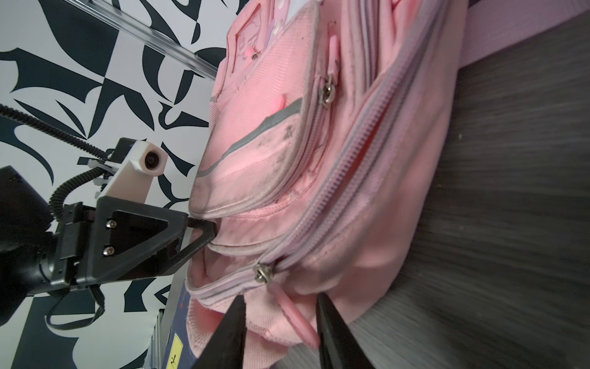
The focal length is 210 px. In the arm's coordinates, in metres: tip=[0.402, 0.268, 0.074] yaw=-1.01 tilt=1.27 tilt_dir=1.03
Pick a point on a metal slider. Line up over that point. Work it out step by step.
Metal slider: pixel (263, 274)
Going straight down, the gripper lands at: (280, 303)
Offset right in the picture ~ 0.002 m
Offset up in the picture ~ 0.011 m
Picture right, in the arm's axes = (cos(yaw), sin(yaw)) = (cos(-1.01), sin(-1.01)) = (0.532, -0.847)
Picture up, in the arm's axes = (-sin(yaw), cos(yaw)) = (0.847, 0.532)
Move = offset right * picture right + offset up * picture up = 0.002 * (0.532, -0.847) + 0.011 * (0.847, 0.532) = (0.010, 0.004) m
Goal = tip + move = (0.402, 0.268) + (0.010, 0.004) = (0.412, 0.272) m
Length of the move = sqrt(0.010**2 + 0.004**2) = 0.011 m
Lined up to begin with (within 0.02 m)? 0.011 < 0.02, so yes
